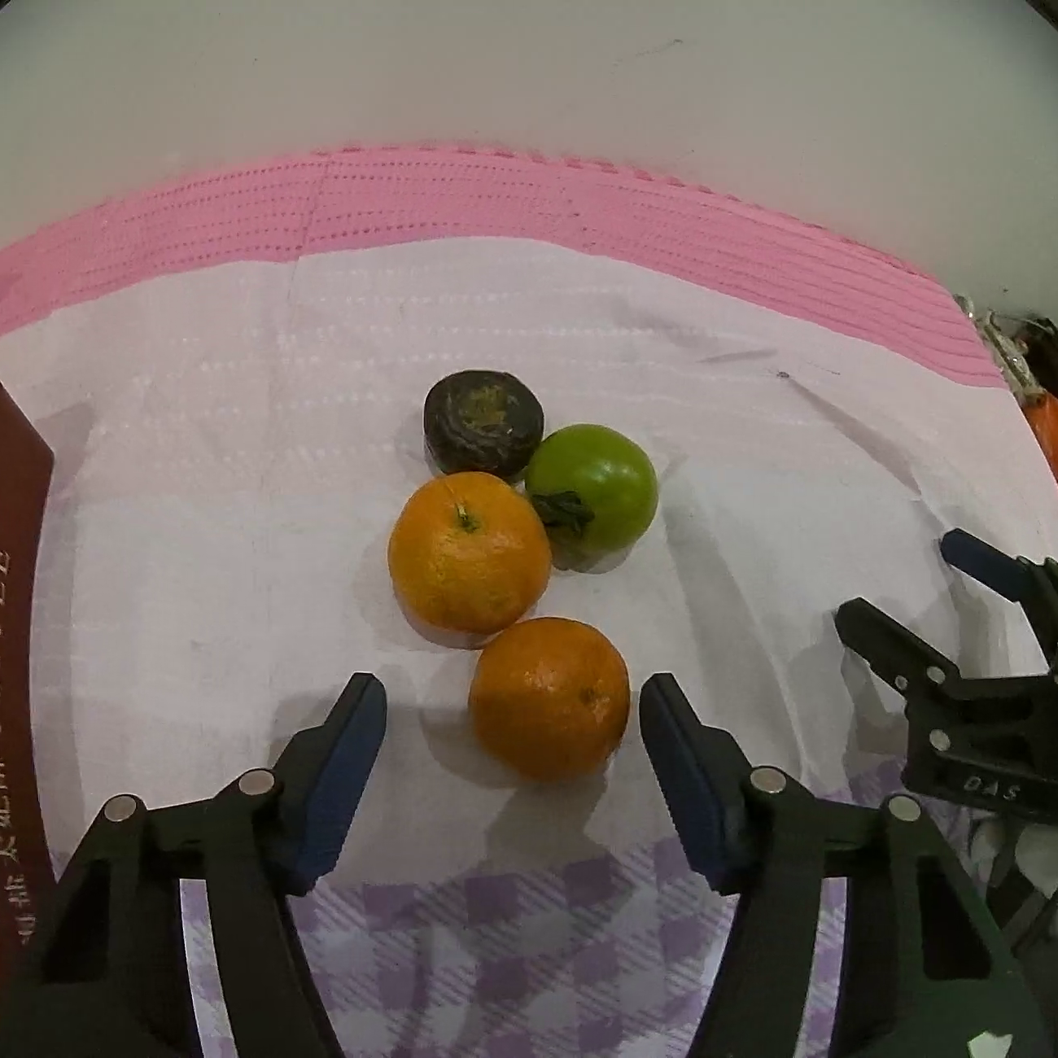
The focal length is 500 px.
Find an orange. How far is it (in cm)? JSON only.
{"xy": [552, 692], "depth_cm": 10.2}
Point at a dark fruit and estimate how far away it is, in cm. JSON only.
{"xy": [484, 420], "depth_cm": 14.0}
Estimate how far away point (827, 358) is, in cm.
23.2
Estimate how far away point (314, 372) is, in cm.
16.3
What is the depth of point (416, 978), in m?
0.092
